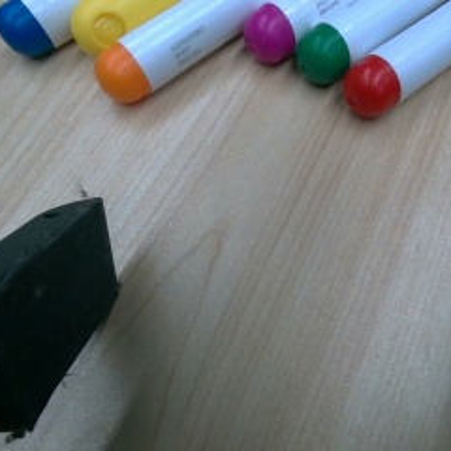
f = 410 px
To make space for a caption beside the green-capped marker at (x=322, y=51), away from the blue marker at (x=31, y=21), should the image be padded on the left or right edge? Right.
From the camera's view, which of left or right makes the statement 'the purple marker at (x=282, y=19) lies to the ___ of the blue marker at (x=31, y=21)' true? Right.
